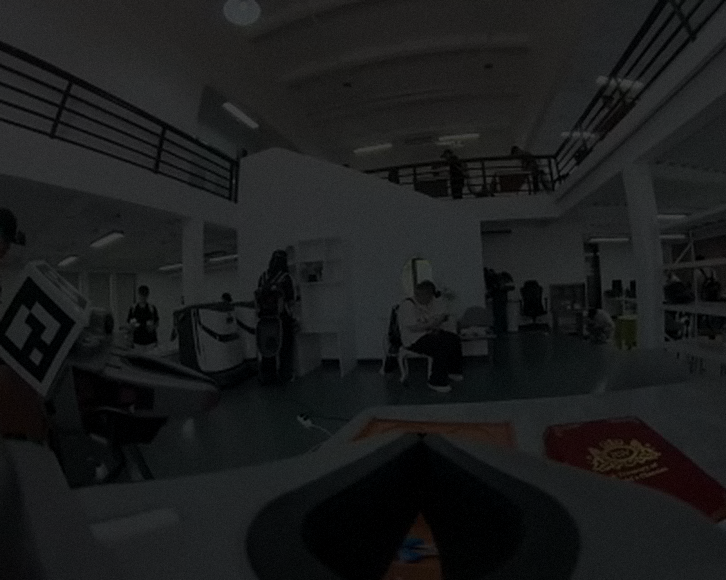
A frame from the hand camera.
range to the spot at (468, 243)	3.4 m
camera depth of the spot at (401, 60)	4.5 m
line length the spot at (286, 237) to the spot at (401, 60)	4.1 m
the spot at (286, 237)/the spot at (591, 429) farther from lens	the spot at (286, 237)
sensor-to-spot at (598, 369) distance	2.2 m
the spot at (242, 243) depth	4.4 m
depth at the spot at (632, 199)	2.0 m
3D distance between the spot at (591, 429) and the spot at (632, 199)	3.3 m
